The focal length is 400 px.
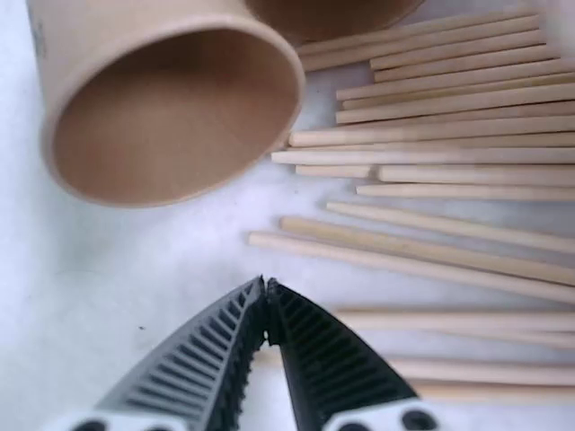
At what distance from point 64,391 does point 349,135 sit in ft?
0.520

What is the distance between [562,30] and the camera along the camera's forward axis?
0.540ft

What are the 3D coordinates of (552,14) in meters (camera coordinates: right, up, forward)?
(0.110, 0.083, 0.167)

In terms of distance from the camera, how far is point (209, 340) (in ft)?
0.334

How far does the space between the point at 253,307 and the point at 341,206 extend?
6.3 centimetres

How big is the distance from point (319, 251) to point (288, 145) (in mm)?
47

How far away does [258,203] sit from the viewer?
0.172 meters

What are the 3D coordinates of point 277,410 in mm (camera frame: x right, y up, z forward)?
(-4, -73, 153)

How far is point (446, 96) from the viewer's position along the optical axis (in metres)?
0.166

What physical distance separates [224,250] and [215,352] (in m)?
0.077

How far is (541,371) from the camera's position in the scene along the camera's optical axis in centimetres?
13.8

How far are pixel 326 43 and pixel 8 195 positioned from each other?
16.2 cm

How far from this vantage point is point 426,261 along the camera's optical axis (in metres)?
0.155

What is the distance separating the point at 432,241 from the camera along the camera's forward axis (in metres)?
0.156

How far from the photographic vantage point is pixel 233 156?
16.5 cm

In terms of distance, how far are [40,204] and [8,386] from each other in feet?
0.261

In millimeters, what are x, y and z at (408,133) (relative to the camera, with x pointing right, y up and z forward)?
(49, 33, 164)

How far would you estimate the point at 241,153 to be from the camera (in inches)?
6.46
